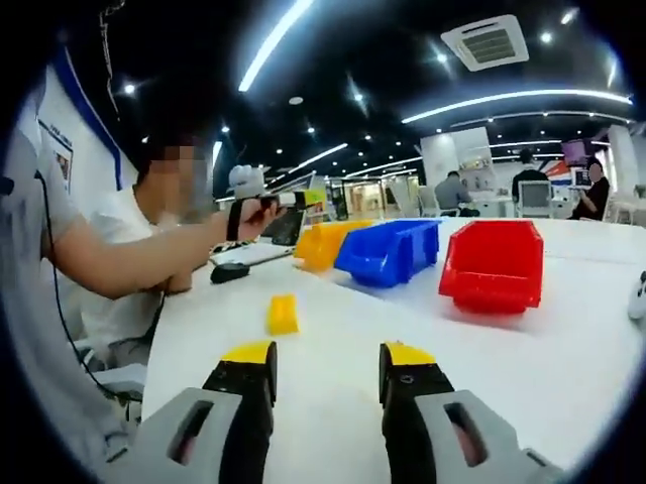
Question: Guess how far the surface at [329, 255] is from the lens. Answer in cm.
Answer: Maybe 43.4 cm.

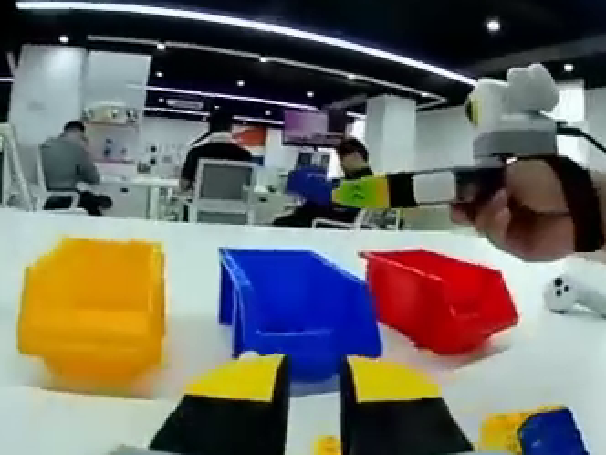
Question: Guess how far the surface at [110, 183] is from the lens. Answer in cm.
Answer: Maybe 288.6 cm.

